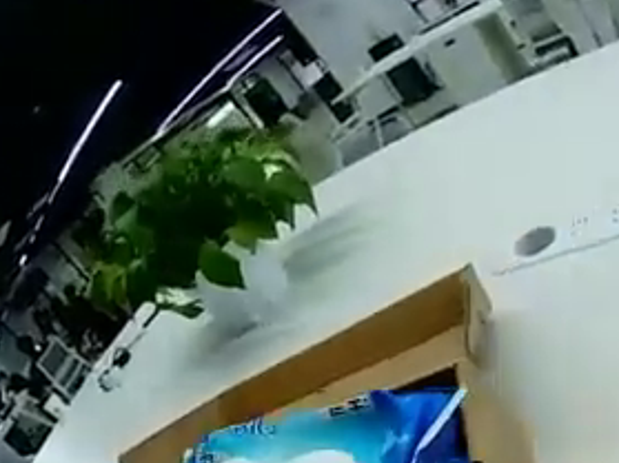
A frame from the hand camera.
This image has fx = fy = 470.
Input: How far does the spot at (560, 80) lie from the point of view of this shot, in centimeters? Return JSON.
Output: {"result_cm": 69.7}
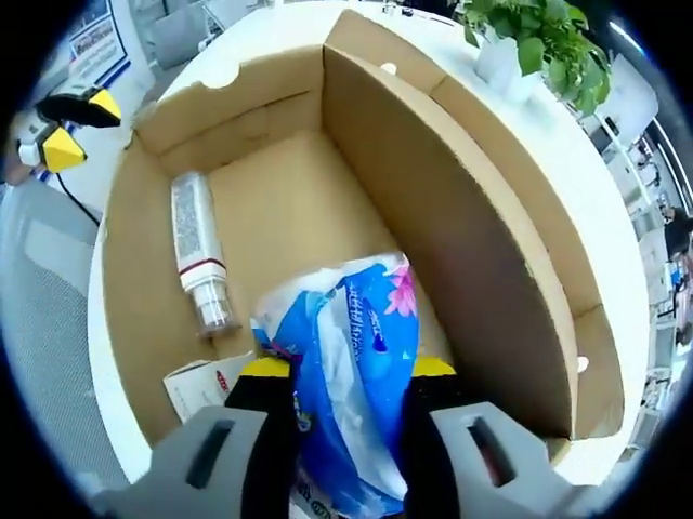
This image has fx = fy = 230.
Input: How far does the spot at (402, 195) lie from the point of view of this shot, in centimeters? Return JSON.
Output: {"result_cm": 12.8}
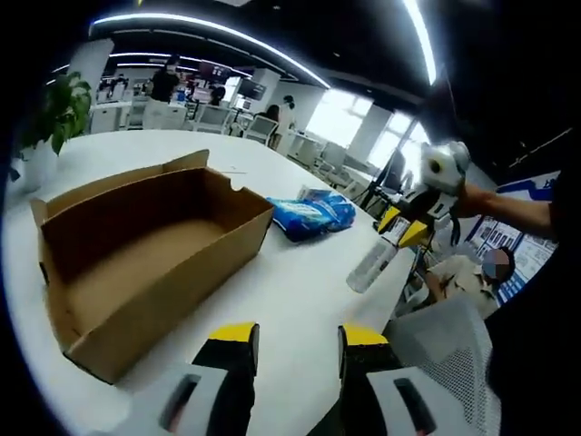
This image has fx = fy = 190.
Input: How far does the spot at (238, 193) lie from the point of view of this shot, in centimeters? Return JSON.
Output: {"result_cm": 27.6}
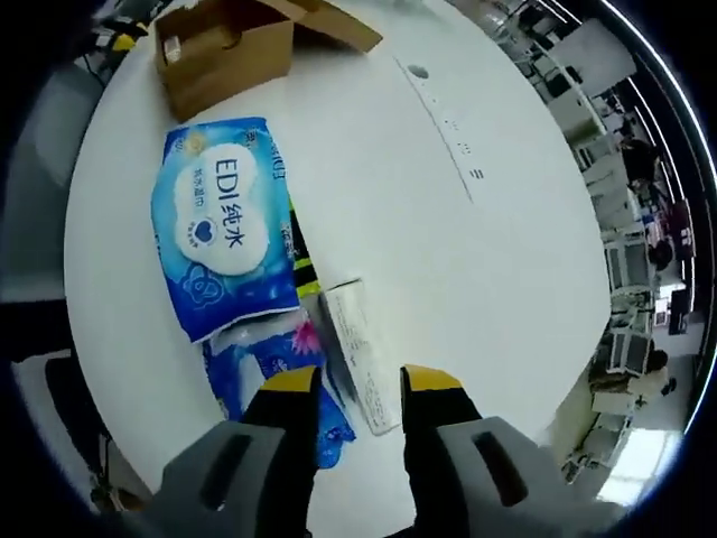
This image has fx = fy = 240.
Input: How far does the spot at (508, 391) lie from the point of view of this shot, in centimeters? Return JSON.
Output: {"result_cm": 25.0}
